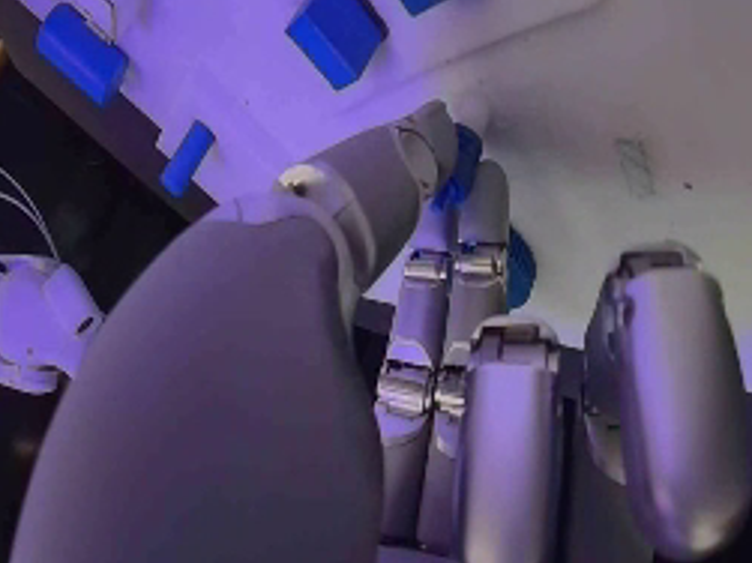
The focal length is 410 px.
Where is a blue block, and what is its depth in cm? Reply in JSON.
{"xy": [334, 28], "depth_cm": 9.7}
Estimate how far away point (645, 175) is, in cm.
9.5
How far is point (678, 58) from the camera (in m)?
0.065
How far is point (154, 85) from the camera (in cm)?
24.4
